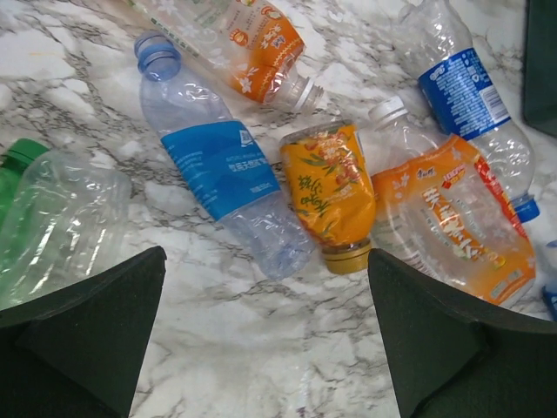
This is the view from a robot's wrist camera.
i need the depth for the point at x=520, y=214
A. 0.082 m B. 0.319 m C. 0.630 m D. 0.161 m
B.
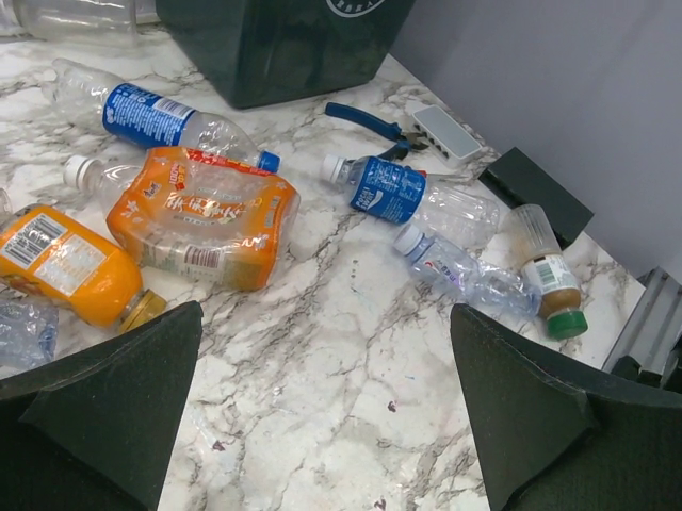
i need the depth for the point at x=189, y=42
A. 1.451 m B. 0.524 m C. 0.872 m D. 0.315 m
B.
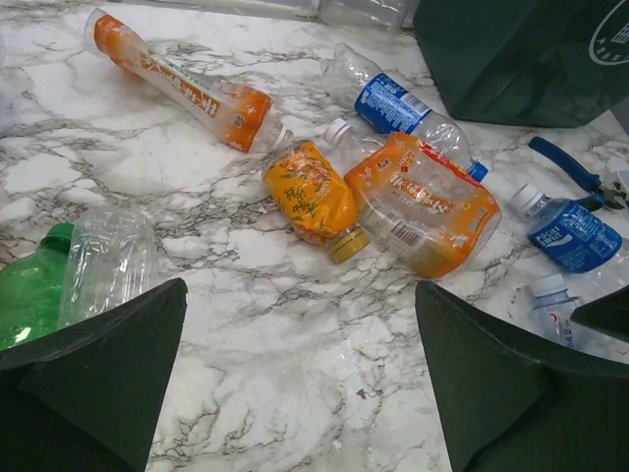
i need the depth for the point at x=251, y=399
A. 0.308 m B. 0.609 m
A.
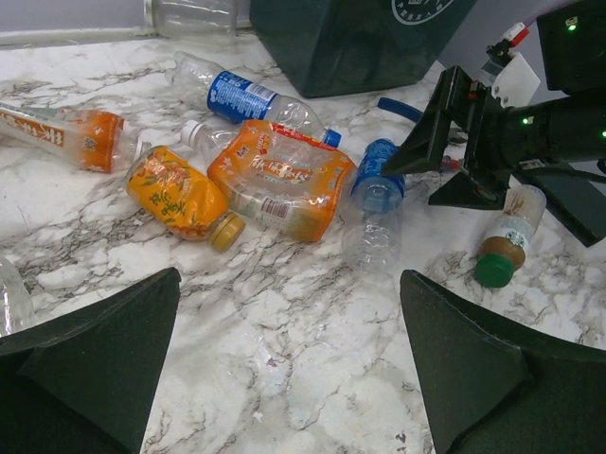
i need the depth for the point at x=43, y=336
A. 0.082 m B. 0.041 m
A.
